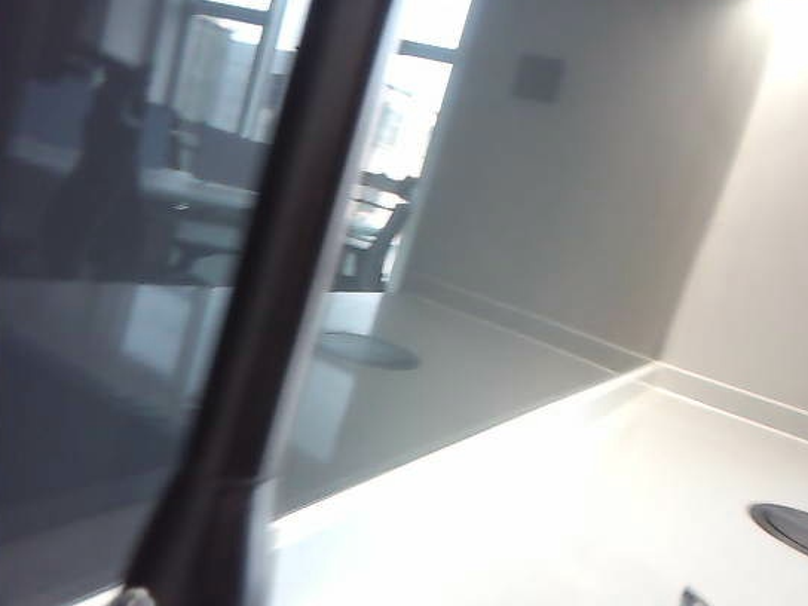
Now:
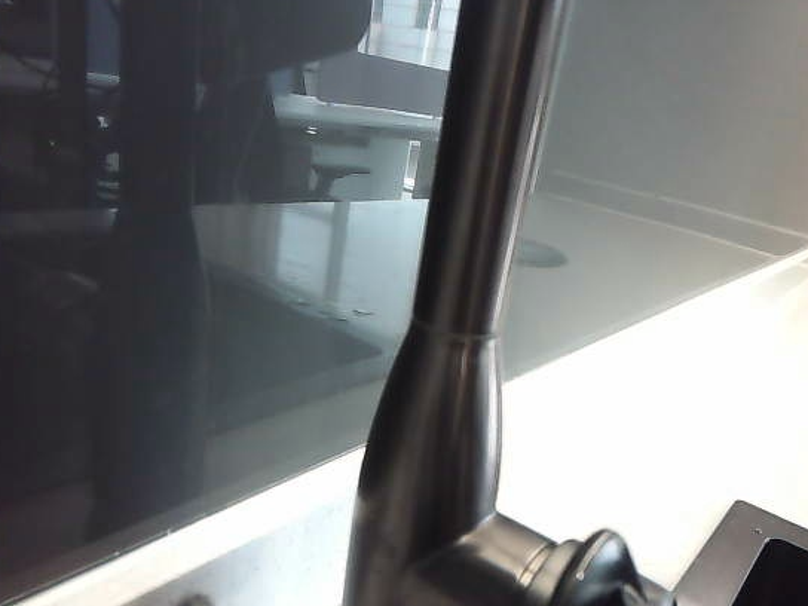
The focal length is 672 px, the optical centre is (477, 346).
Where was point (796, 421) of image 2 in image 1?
[612, 538]
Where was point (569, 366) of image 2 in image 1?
[394, 480]
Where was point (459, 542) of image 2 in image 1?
out of view
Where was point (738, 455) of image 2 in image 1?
[553, 574]
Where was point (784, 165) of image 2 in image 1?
[618, 295]
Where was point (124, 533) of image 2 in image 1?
out of view
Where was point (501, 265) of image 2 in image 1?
[279, 410]
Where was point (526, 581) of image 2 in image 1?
out of view
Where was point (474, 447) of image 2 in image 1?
[236, 596]
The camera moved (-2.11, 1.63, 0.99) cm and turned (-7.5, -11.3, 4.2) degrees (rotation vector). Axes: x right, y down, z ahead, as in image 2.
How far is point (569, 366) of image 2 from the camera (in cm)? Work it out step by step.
In image 1: (394, 480)
Lens distortion: small
Corrected for the turn = (394, 480) rotated by (7.5, 11.3, -4.2) degrees = (534, 391)
Parallax in x = 534 - 569 = -35 px
Pixels from centre = 534 - 477 = 57 px
Depth = (focal length * move right - pixels from centre * move ahead) / parallax = (672 * (-2.11) - 57 * 0.99) / (-35) = (-1417.92 - 56.43) / (-35) = -1474.35 / (-35) = 42.1 cm
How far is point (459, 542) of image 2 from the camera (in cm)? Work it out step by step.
In image 1: out of view, so can't triangulate
Depth ≈ 18.0 cm
